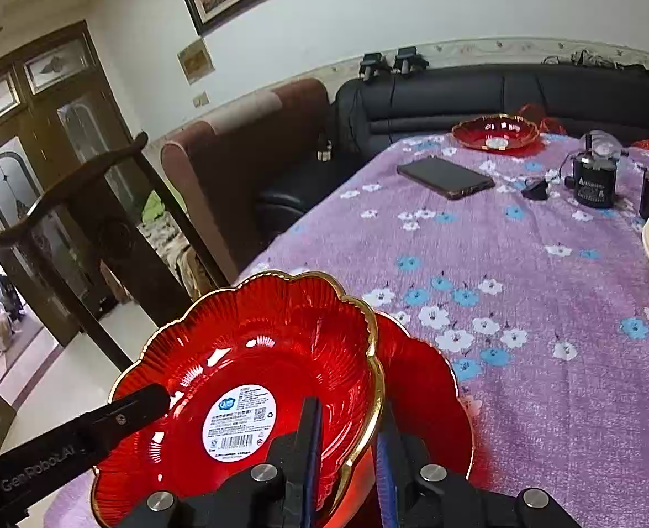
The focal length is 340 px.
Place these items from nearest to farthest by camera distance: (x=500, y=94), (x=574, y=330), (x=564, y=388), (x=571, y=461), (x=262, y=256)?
(x=571, y=461) → (x=564, y=388) → (x=574, y=330) → (x=262, y=256) → (x=500, y=94)

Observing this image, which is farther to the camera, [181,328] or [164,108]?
[164,108]

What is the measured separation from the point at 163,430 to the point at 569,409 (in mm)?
246

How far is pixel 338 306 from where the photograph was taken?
156mm

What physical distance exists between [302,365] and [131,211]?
3.311 meters

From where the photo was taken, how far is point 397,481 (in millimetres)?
66

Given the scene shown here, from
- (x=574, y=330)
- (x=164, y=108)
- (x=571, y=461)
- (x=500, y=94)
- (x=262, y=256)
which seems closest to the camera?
(x=571, y=461)

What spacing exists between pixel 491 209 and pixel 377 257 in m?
0.160

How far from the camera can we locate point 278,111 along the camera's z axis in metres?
1.475

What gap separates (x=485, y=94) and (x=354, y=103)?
2.003ft

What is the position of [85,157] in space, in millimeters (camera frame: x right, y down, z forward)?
(-2124, -1046, 2397)

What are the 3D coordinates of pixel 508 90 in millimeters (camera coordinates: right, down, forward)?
(724, -742, 1112)

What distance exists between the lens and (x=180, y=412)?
0.171m

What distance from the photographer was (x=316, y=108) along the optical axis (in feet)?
5.547

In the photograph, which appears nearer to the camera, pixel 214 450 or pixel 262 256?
pixel 214 450

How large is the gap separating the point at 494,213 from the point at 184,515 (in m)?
0.399

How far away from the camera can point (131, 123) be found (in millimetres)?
2677

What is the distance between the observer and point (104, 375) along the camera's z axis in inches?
68.24

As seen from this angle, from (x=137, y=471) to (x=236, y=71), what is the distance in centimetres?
236.3

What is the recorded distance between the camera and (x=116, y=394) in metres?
0.157

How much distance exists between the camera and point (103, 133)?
2.492 m

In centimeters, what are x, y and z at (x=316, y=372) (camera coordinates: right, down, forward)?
(-0.4, 5.2, 15.8)
